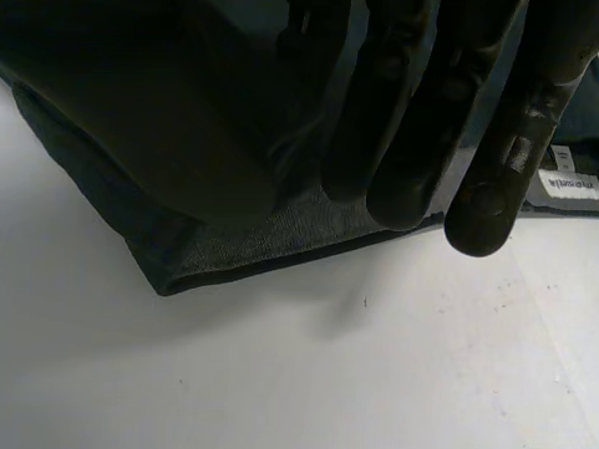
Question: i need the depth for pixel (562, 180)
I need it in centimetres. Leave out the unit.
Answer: 27.1

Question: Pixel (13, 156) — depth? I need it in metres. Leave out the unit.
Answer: 0.126

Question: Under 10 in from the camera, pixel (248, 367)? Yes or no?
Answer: Yes

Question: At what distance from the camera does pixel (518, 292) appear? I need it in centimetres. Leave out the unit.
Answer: 21.4

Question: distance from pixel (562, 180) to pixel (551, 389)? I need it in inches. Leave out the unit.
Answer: 4.9

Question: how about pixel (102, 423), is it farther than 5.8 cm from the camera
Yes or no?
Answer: Yes

